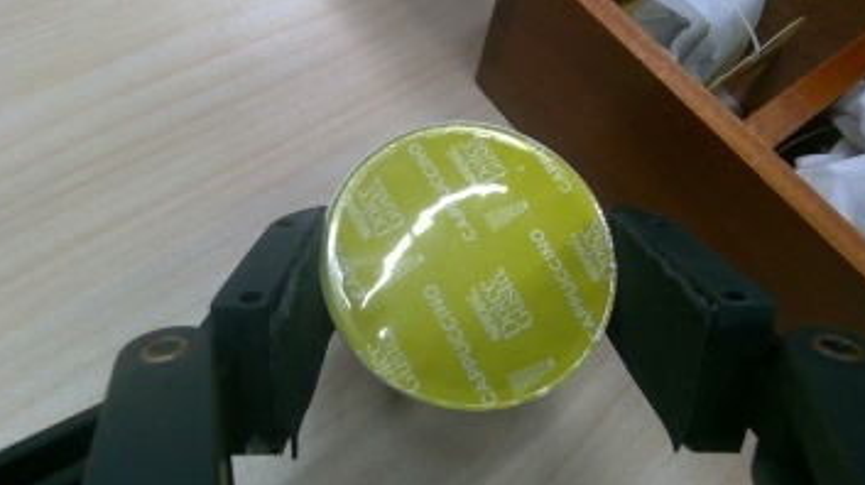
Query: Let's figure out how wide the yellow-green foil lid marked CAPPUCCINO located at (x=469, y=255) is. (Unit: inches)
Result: The yellow-green foil lid marked CAPPUCCINO located at (x=469, y=255): about 1.8 inches.
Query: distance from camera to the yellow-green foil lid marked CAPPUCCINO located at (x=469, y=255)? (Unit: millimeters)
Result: Somewhere near 85 millimeters.
